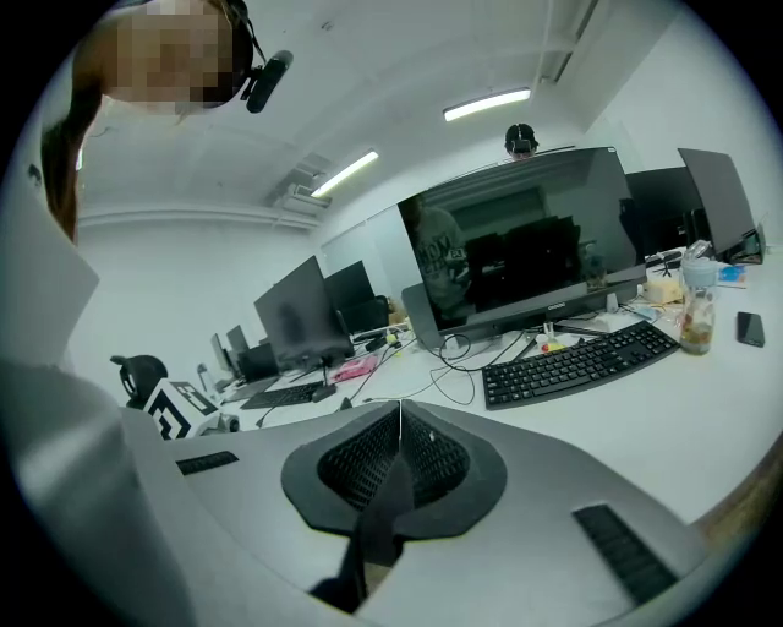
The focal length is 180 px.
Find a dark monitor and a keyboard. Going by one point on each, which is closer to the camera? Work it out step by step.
Dark monitor: at (349, 288), depth ≈ 100.5 cm
Keyboard: at (564, 364), depth ≈ 28.6 cm
Depths: 28.6 < 100.5
Closer: keyboard
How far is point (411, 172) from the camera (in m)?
2.576
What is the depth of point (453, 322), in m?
0.462
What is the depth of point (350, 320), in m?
1.076
